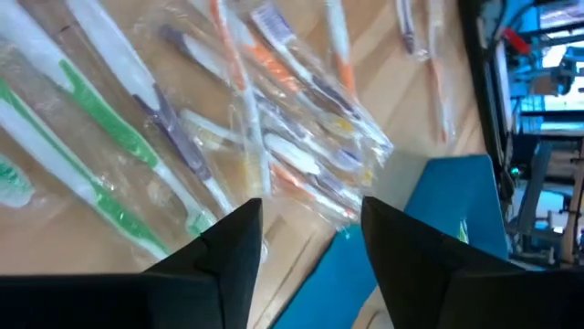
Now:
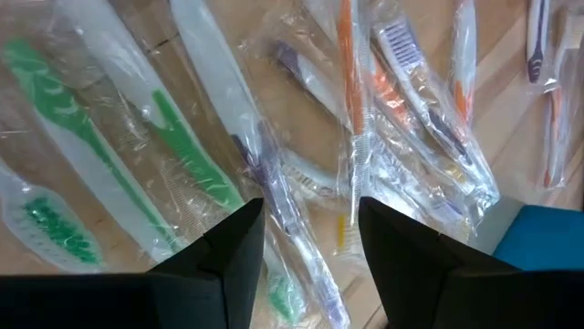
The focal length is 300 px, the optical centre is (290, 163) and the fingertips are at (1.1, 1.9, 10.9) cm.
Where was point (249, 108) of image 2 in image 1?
[143, 73]
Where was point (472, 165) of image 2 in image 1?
[360, 120]
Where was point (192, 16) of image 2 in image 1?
[84, 8]
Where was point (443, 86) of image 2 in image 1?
[321, 57]
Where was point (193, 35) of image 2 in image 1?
[88, 20]
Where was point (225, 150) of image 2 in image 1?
[129, 107]
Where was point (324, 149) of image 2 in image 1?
[217, 107]
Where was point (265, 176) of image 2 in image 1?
[164, 126]
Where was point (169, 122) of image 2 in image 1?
[76, 86]
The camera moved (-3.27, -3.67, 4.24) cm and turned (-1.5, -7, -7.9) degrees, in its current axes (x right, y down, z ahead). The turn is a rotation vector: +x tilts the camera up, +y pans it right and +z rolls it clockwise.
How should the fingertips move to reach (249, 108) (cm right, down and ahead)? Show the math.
Match in image 1: (143, 73)
Lens distortion: small
Without the rotation = (143, 73) rotated by (1.5, 7, 7.9) degrees = (198, 53)
Disparity in y = 53 − 108 = -55 px
Pixels from centre = 53 − 163 = -110 px
Depth = (focal length × move down − pixels from centre × move ahead) ÷ disparity = (300 × (-3.67) − (-110) × 4.24) ÷ (-55) = (-1101 − (-466.4)) ÷ (-55) = -634.6 ÷ (-55) = 11.5 cm
Right of the camera = (x − centre x) × depth ÷ focal length = (249 − 290) × 11.5 ÷ 300 = -1.6 cm
Down from the camera = (y − centre y) × depth ÷ focal length = (108 − 163) × 11.5 ÷ 300 = -2.1 cm
Offset = (right, down, depth) − fingertips = (-1.6, -2.1, 11.5) − (1.1, 1.9, 10.9) = (-2.7, -4.0, 0.6) cm
Would closing now pinch that exact spot? no
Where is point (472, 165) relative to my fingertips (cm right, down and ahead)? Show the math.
Match in image 1: (360, 120)
Lens distortion: small
Without the rotation = (360, 120) rotated by (1.5, 7, 7.9) degrees = (406, 123)
Disparity in x = 406 − 472 = -66 px
Pixels from centre = 406 − 290 = 116 px
Depth = (focal length × move right − pixels from centre × move ahead) ÷ disparity = (300 × (-3.27) − 116 × 4.24) ÷ (-66) = (-981 − 491.84) ÷ (-66) = -1472.84 ÷ (-66) = 22.3 cm
Right of the camera ≈ 13.7 cm
Down from the camera ≈ 0.2 cm
Offset = (right, down, depth) − fingertips = (13.7, 0.2, 22.3) − (1.1, 1.9, 10.9) = (12.6, -1.7, 11.4) cm
Would closing now pinch that exact spot? no
